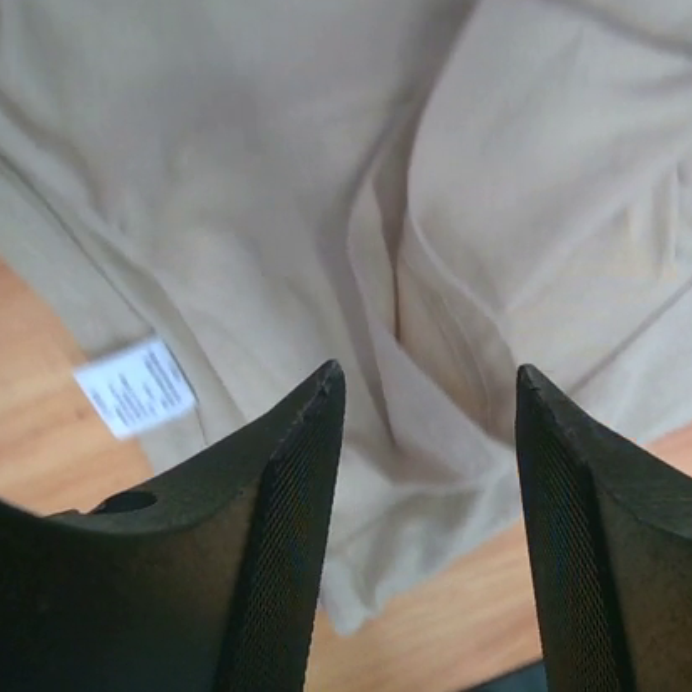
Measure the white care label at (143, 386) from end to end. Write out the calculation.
True size: about 3.1 cm
Endpoints: (96, 407), (180, 370)
Size in the image = sqrt((180 - 96)^2 + (407 - 370)^2) = 92 px
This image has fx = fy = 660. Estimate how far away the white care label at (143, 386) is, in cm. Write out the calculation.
Distance from the camera = focal length * true size / size in the image = 660 * 3.1 / 92 = 22.2 cm
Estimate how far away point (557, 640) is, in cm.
10.1
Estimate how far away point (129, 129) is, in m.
0.180
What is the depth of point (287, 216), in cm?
20.7
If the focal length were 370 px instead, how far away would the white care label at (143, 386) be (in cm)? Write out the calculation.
Distance from the camera = focal length * true size / size in the image = 370 * 3.1 / 92 = 12.5 cm
